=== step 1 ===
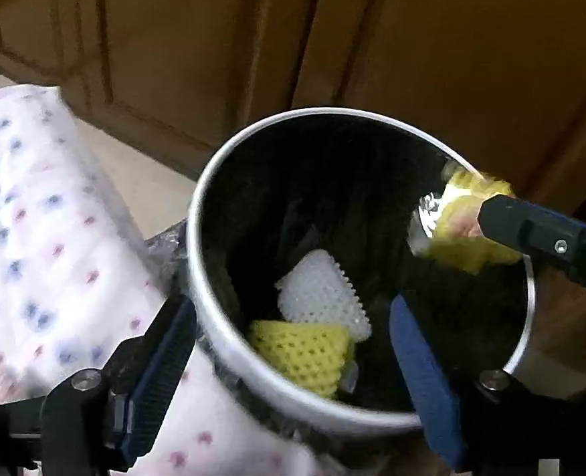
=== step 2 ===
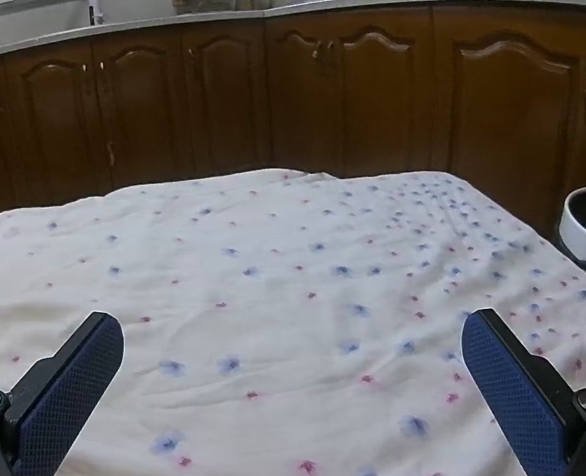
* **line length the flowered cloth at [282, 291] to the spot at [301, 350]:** 7.0 cm
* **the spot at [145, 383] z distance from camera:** 24.0 cm
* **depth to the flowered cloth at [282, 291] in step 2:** 32.8 cm
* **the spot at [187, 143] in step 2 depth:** 160.2 cm
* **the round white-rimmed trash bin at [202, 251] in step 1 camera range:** 18.7 cm
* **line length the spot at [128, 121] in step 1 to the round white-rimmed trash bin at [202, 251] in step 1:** 72.1 cm
